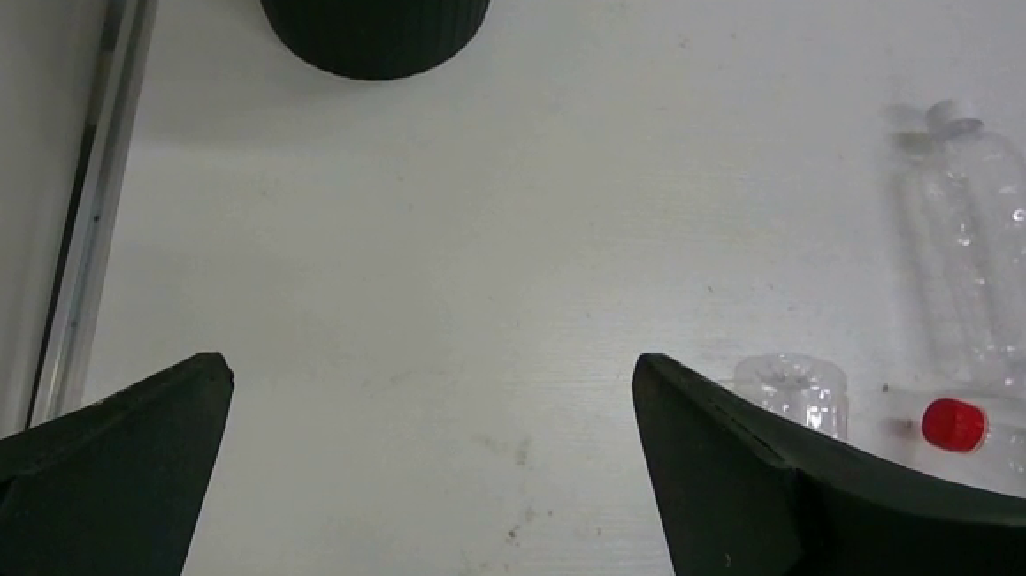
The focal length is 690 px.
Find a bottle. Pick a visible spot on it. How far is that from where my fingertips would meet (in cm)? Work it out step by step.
Where the fingertips would meet: pixel (440, 369), depth ~ 14.9 cm
Bottle: pixel (972, 174), depth ~ 52.1 cm
Forward = object depth - fingertip depth = 52.1 - 14.9 = 37.2 cm
Right of the fingertips ~ 39.0 cm
Down from the fingertips ~ -10.8 cm
Distance = sqrt(forward**2 + right**2 + down**2) = sqrt(37.2**2 + 39.0**2 + (-10.8)**2) = 55.0 cm
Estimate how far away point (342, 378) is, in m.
0.452
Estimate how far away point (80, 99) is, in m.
0.562
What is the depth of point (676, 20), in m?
0.562
